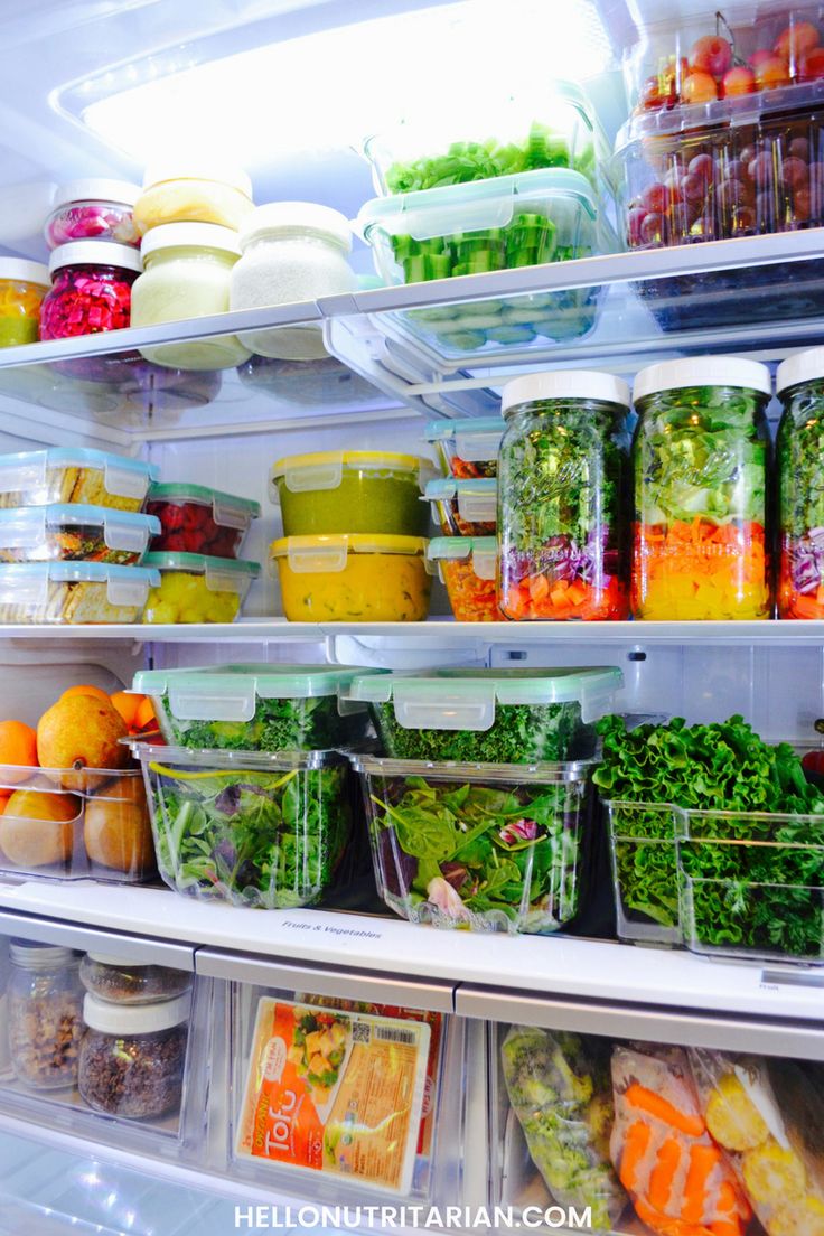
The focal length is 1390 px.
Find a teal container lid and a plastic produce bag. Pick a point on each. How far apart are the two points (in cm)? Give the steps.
Teal container lid: at (485, 692), depth ≈ 91.8 cm
Plastic produce bag: at (564, 1115), depth ≈ 86.9 cm
Gap across the image ≈ 26.6 cm
Depth gap = 91.8 − 86.9 = 4.9 cm
Straight-line distance = √(gap across the image² + depth gap²) = √(26.6² + 4.9²) = 27.0 cm
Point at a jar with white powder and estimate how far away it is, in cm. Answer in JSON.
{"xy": [290, 271], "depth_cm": 99.9}
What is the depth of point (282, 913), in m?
0.976
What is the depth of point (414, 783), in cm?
93.4
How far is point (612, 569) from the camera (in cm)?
90.4
